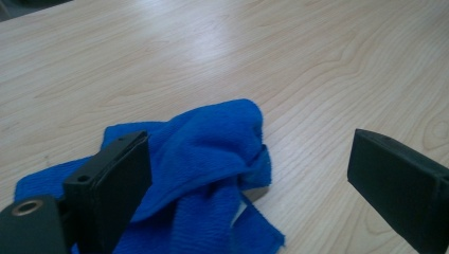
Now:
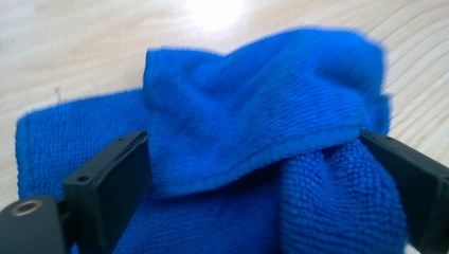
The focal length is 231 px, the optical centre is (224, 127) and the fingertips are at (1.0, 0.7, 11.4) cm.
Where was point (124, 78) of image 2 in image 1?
[95, 143]
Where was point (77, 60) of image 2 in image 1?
[63, 133]
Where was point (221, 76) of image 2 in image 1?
[152, 141]
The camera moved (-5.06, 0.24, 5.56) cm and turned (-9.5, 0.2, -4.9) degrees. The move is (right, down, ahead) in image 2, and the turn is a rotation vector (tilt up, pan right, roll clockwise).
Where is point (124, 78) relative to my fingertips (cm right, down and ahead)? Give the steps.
In image 1: (95, 143)
Lens distortion: small
Corrected for the turn = (95, 143) rotated by (9.5, -0.2, 4.9) degrees = (94, 93)
Parallax in x = 94 − 124 = -30 px
Pixels from centre = 94 − 224 = -130 px
Depth = (focal length × move right − pixels from centre × move ahead) / parallax = (231 × (-5.06) − (-130) × 5.56) / (-30) = (-1168.86 − (-722.8)) / (-30) = -446.06 / (-30) = 14.9 cm
Right of the camera = (x − centre x) × depth / focal length = (124 − 224) × 14.9 / 231 = -6.5 cm
Down from the camera = (y − centre y) × depth / focal length = (78 − 127) × 14.9 / 231 = -3.2 cm
From the fingertips = (right, down, depth) − fingertips = (-6.5, -3.2, 14.9) − (1.0, 0.7, 11.4) = (-7.5, -3.9, 3.5) cm
Between the fingers? no
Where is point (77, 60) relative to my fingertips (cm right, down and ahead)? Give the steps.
In image 1: (63, 133)
Lens distortion: small
Corrected for the turn = (63, 133) rotated by (9.5, -0.2, 4.9) degrees = (61, 80)
Parallax in y = 80 − 60 = 20 px
Pixels from centre = 80 − 127 = -47 px
Depth = (focal length × move down − pixels from centre × move ahead) / parallax = (231 × 0.24 − (-47) × 5.56) / 20 = (55.44 − (-261.32)) / 20 = 316.76 / 20 = 15.8 cm
Right of the camera = (x − centre x) × depth / focal length = (77 − 224) × 15.8 / 231 = -10.1 cm
Down from the camera = (y − centre y) × depth / focal length = (60 − 127) × 15.8 / 231 = -4.6 cm
From the fingertips = (right, down, depth) − fingertips = (-10.1, -4.6, 15.8) − (1.0, 0.7, 11.4) = (-11.1, -5.3, 4.4) cm
Between the fingers? no
